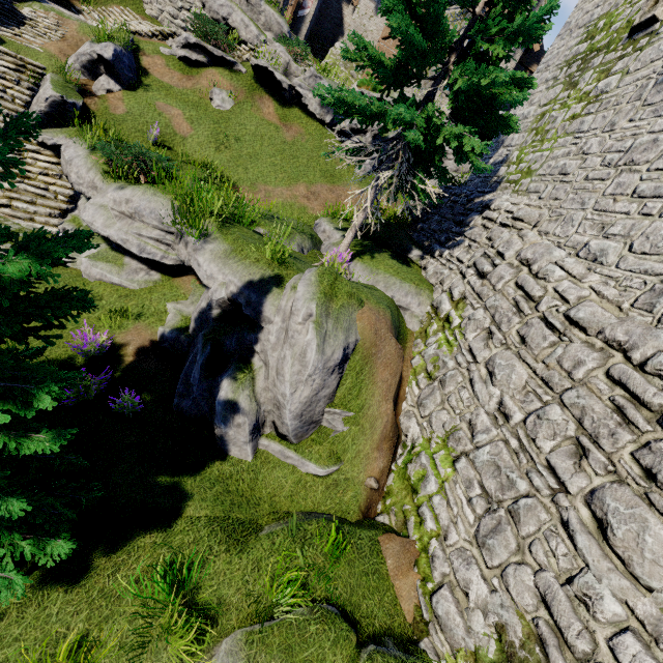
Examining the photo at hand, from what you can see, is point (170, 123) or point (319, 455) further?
point (170, 123)

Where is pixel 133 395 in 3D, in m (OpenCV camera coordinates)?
(-3.38, 1.08, 5.64)

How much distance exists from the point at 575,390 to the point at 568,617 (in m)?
2.61

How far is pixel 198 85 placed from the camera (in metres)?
15.5

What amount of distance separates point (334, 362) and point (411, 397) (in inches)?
96.6

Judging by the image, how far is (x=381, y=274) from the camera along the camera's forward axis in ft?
30.6

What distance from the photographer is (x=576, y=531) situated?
375cm

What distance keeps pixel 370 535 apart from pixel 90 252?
31.2 ft

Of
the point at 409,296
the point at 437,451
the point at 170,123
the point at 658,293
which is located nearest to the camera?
the point at 658,293

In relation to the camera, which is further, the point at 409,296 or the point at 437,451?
the point at 409,296

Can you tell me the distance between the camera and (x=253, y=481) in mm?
5895

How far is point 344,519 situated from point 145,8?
1119 inches

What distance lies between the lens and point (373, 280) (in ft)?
30.5

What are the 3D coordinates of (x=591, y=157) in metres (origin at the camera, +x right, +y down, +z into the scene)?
(5.50, -3.68, 7.02)

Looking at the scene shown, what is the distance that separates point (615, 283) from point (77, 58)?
19051mm

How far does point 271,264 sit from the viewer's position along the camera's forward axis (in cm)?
658

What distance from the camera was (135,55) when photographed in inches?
588

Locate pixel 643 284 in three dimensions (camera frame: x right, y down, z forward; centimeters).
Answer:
(448, -68, 475)

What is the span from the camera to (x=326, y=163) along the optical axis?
16.8 m

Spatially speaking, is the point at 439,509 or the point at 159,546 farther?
the point at 439,509

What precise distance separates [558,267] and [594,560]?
4.54 m

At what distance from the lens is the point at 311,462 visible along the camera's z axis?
604 centimetres

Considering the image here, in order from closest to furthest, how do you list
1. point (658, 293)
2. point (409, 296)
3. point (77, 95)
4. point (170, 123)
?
1. point (658, 293)
2. point (409, 296)
3. point (77, 95)
4. point (170, 123)
